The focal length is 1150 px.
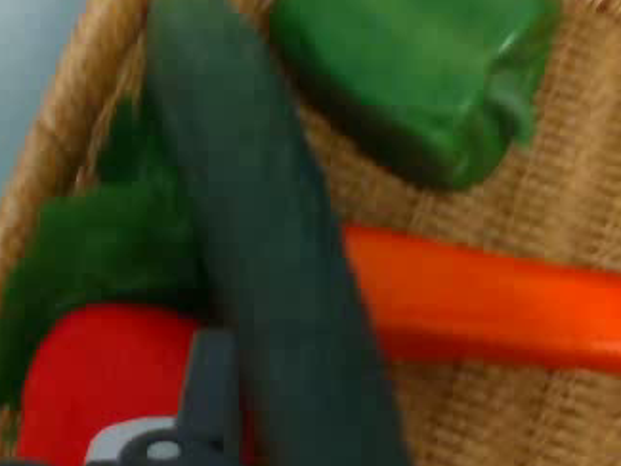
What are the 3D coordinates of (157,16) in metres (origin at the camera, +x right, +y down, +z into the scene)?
(-0.042, -0.060, 0.319)

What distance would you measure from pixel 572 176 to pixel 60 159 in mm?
163

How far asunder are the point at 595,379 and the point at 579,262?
3.7 cm

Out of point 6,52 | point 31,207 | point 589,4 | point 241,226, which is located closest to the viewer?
point 241,226

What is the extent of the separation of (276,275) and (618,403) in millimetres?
129

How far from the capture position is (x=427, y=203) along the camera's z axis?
380mm

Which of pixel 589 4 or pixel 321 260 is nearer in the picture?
pixel 321 260

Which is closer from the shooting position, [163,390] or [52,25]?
[163,390]

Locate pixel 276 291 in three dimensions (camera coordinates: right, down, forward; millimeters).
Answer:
(-9, 14, 285)

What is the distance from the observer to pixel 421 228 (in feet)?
1.243

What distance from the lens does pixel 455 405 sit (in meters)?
0.360

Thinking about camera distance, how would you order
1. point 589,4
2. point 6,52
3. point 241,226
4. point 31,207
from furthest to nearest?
point 6,52 → point 589,4 → point 31,207 → point 241,226

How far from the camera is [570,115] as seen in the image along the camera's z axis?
0.381 metres

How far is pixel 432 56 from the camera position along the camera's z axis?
0.328m

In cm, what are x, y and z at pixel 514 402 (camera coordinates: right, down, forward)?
(6.3, 5.2, 35.8)

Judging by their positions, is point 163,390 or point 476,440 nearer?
point 163,390

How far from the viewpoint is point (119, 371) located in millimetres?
310

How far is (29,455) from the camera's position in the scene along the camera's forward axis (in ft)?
1.011

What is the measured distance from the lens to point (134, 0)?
34.3 centimetres

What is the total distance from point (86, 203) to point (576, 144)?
15.9 centimetres

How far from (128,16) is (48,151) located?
0.156ft

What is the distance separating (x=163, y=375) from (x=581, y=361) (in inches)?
4.74

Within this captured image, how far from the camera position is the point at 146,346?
0.314m
